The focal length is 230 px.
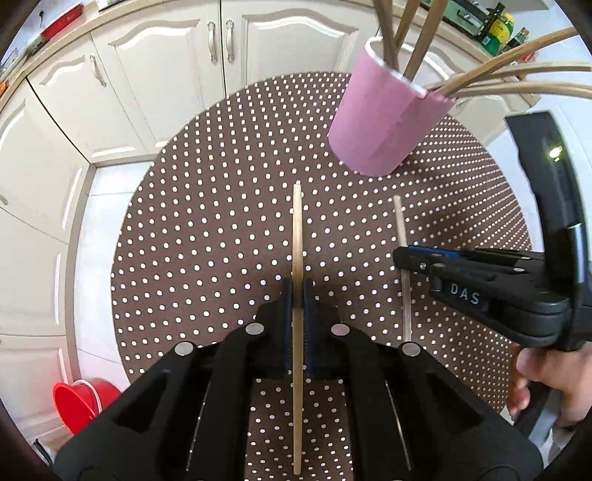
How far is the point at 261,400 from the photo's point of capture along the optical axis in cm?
13.2

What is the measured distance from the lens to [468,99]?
1.866 feet

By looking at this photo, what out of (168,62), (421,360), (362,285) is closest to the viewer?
(421,360)

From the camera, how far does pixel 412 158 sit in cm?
22.6

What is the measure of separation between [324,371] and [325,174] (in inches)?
6.50

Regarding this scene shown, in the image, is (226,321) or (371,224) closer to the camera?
(226,321)

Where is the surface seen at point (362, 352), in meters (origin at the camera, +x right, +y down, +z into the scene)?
(0.021, 0.040, 0.064)

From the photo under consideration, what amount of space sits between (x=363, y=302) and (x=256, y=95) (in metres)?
0.236

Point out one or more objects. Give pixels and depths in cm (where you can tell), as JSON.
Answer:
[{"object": "pink cup", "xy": [384, 125], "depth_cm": 14.7}, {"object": "red bucket", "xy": [77, 403]}, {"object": "round dotted table", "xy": [192, 229], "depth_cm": 16.6}, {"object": "light wooden chopstick", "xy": [296, 229]}]

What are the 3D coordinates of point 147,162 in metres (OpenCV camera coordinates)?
(-0.727, -0.320, 0.904)

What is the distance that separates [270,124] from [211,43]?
1.572ft

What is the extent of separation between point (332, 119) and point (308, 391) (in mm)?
256

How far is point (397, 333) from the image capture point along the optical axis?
16.2cm

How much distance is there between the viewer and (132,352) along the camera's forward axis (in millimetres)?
126

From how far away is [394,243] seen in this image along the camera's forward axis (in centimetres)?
18.7

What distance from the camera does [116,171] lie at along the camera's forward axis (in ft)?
2.823

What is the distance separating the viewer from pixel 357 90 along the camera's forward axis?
0.465ft

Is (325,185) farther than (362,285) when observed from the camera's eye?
Yes
